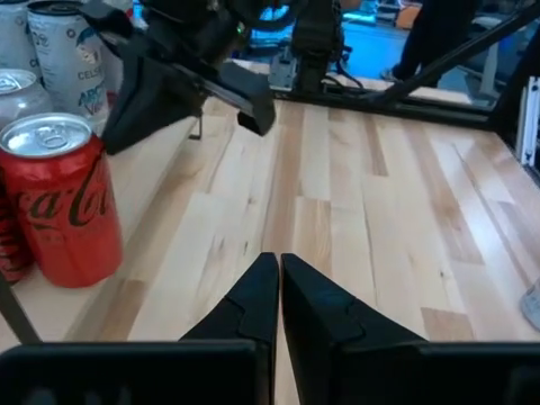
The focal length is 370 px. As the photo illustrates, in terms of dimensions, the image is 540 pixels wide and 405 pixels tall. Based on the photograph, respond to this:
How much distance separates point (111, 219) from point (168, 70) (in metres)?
0.117

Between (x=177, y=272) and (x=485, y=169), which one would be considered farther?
(x=485, y=169)

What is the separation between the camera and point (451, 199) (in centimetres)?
52.4

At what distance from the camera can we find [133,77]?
271 millimetres

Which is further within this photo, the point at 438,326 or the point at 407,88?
the point at 407,88

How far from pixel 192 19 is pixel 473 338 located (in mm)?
363

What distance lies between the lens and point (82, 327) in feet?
0.965

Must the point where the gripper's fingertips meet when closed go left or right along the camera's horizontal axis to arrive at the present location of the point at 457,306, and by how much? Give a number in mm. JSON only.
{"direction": "right", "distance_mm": 184}

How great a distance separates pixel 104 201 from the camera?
24.3 centimetres

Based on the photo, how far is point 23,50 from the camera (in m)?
0.334

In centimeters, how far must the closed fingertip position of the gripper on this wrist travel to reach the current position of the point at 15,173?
18.0

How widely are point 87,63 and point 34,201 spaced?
0.623ft

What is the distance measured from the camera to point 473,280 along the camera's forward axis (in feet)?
1.328

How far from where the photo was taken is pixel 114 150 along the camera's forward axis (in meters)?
0.269

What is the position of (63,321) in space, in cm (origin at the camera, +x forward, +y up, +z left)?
(24.8, -8.5, 14.8)

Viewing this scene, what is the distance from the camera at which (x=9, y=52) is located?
1.080 feet

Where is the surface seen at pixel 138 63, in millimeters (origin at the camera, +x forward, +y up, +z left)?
(268, 105, 99)

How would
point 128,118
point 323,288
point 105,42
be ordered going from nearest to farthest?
point 323,288
point 128,118
point 105,42

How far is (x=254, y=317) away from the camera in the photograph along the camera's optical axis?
66mm

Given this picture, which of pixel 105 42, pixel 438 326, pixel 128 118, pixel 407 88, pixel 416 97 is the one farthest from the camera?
pixel 416 97

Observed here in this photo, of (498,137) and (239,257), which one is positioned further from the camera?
(498,137)

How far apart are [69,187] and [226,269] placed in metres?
0.189

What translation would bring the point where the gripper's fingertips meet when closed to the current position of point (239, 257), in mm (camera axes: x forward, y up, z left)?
(273, -37, 35)

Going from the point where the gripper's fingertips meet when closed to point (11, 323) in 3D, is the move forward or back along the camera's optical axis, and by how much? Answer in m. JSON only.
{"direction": "forward", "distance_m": 0.067}

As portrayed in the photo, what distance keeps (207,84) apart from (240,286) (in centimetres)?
21.6

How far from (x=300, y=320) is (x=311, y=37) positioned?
641 millimetres

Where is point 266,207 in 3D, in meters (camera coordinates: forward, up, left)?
(0.454, -0.006, 0.006)
